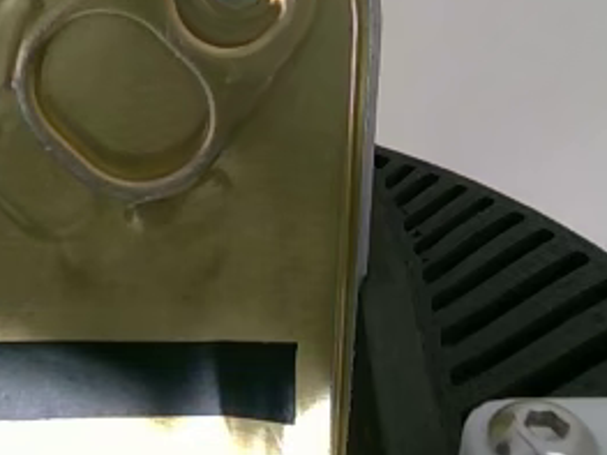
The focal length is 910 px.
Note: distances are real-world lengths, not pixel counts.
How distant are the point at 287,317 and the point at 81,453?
0.086 ft

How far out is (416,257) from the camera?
97 mm

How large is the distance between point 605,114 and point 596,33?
0.020 meters

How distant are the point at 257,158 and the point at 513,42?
5.46 inches

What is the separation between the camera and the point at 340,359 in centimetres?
9.8

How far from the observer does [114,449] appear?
0.321 ft

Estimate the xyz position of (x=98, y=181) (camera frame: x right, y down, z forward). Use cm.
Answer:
(-2.1, -0.5, 9.0)

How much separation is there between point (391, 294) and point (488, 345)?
0.011 metres

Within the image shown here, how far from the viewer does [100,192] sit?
90 millimetres

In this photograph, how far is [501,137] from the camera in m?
0.221

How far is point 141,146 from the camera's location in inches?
3.53

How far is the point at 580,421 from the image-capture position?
6.9cm

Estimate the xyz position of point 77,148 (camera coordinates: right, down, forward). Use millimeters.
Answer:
(-23, -8, 89)

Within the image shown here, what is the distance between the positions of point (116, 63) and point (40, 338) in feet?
0.097

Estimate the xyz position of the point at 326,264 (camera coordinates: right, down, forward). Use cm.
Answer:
(0.2, 0.4, 9.6)

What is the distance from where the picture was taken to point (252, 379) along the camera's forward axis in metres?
0.098

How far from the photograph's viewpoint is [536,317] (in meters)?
0.087
